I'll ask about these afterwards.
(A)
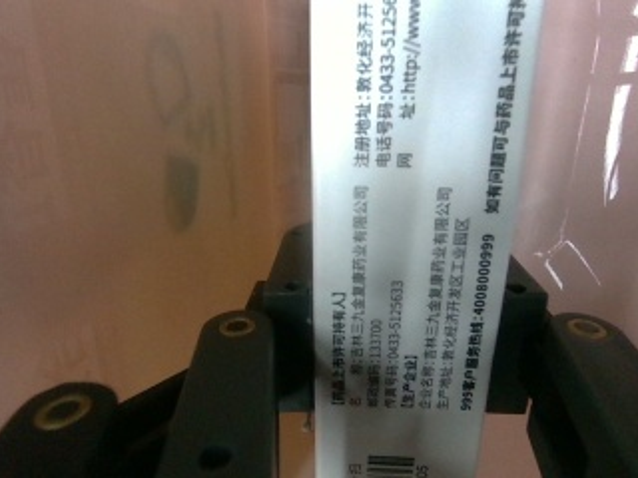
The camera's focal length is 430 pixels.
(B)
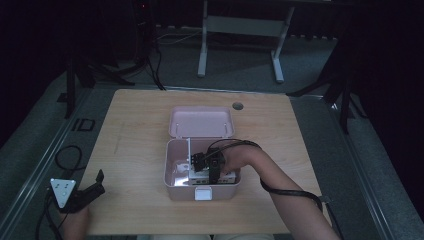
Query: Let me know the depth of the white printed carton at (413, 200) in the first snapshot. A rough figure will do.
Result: roughly 6 centimetres
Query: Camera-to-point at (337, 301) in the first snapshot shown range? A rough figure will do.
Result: roughly 7 centimetres
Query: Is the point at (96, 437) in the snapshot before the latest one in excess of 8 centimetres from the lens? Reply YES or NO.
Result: NO
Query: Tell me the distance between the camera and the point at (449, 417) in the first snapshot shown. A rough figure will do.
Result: roughly 8 centimetres
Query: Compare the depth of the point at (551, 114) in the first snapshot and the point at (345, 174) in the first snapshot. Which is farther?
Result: the point at (551, 114) in the first snapshot
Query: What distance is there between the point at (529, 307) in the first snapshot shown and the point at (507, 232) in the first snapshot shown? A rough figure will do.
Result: roughly 2 centimetres
